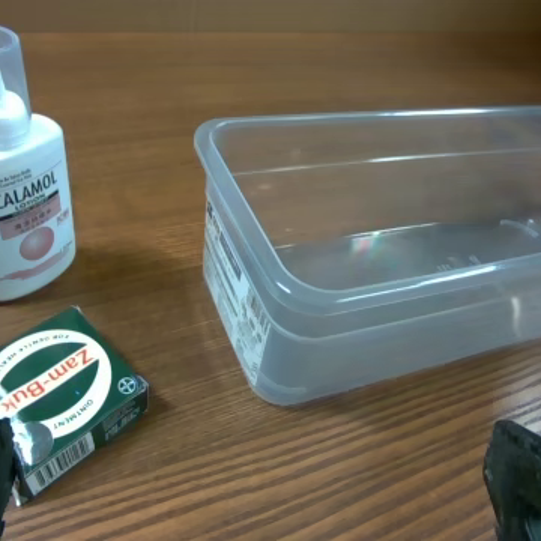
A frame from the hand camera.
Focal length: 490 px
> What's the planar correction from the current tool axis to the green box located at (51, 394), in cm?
left by 8.8 centimeters / down by 6.8 centimeters
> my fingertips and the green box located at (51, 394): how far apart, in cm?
14.6 centimeters
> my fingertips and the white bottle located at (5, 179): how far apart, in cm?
18.4 centimeters
